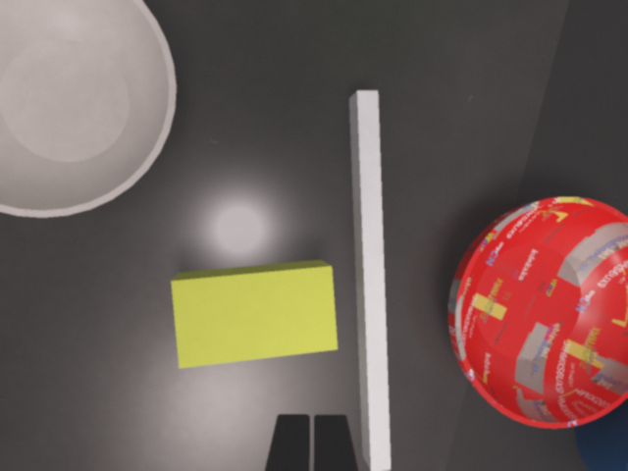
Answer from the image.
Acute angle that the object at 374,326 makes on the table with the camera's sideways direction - 88 deg
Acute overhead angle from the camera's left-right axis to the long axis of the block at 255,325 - 4 deg
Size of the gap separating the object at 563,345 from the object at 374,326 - 1.3 inches
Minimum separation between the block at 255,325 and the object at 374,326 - 0.7 inches
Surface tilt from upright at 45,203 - 22 deg
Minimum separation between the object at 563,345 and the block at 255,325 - 2.4 inches
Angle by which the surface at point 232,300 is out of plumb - 90 deg
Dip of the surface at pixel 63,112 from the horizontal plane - 0 deg
